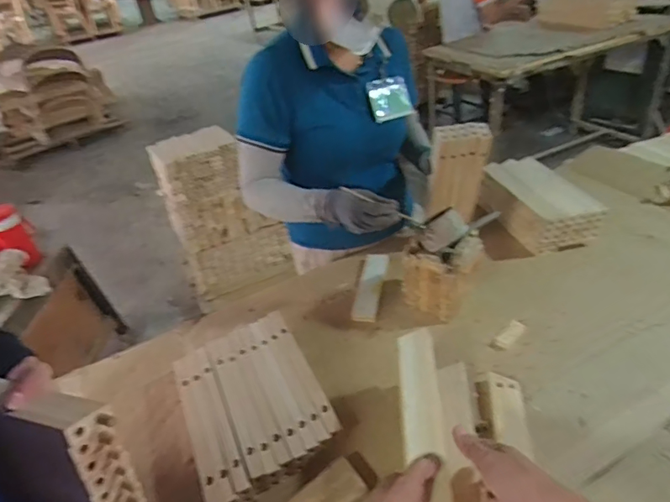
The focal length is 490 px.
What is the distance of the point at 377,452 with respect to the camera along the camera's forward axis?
71.9cm

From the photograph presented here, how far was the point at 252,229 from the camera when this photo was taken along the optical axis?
204.7 centimetres

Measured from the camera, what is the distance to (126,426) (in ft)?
2.659

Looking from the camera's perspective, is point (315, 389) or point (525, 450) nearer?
point (525, 450)

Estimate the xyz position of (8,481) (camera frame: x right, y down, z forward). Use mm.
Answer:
(-331, 234, 502)

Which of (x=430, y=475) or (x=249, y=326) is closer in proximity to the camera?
(x=430, y=475)

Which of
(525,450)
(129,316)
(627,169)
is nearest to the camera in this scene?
(525,450)

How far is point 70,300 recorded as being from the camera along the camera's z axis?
1.707 m

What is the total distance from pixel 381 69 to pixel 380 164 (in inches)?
7.57

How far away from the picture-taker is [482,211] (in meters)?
1.168

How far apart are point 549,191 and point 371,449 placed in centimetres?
69.2

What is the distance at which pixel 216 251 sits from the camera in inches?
80.37

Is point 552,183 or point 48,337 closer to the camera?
point 552,183

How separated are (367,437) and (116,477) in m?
0.374

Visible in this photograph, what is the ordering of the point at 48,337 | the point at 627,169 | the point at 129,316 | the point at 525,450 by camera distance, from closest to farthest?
the point at 525,450
the point at 627,169
the point at 48,337
the point at 129,316

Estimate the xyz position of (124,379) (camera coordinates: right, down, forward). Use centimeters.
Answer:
(-37.3, 22.8, 87.9)

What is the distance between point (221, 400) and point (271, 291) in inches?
11.27

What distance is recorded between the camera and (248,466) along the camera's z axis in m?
0.672

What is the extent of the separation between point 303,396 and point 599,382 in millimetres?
509

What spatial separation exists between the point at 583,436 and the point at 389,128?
2.181 ft

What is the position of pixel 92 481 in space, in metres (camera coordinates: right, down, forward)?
(-0.229, 0.218, 0.467)

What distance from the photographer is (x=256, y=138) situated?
37.50 inches

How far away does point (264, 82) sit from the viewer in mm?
890
